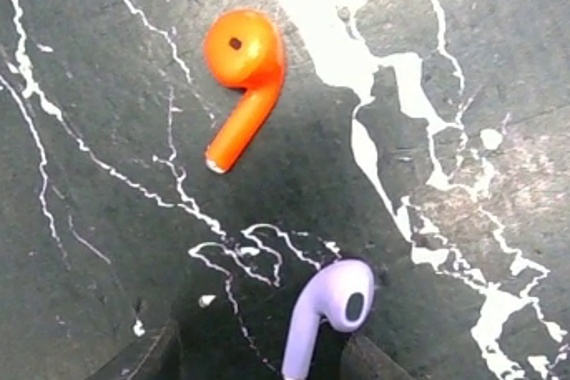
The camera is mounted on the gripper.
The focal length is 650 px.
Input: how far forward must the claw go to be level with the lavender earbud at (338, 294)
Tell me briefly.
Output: The lavender earbud at (338, 294): 5 mm.
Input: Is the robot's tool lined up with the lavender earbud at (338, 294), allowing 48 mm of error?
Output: Yep
